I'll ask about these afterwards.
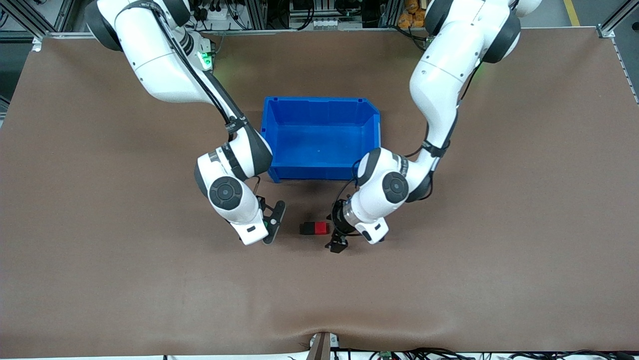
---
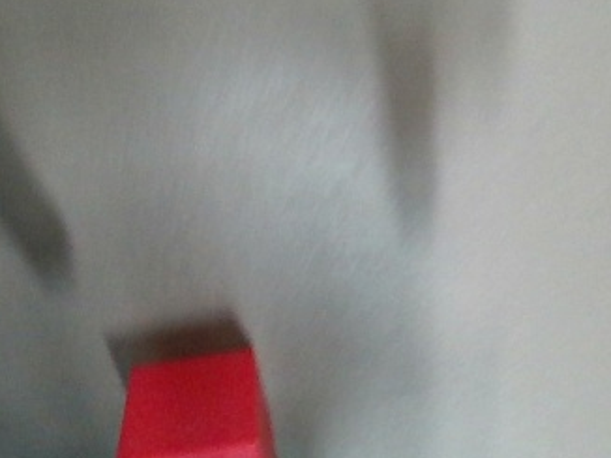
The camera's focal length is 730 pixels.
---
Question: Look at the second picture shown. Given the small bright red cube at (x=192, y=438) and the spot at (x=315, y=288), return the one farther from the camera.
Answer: spot at (x=315, y=288)

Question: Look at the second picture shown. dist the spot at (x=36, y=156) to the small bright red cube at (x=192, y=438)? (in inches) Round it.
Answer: 3

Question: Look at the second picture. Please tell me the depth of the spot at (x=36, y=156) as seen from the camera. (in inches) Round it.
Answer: 7

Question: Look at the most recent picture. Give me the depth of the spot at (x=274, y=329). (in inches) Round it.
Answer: 8

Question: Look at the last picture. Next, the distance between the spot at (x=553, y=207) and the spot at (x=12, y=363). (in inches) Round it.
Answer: 6

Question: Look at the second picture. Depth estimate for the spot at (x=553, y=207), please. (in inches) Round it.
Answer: 7

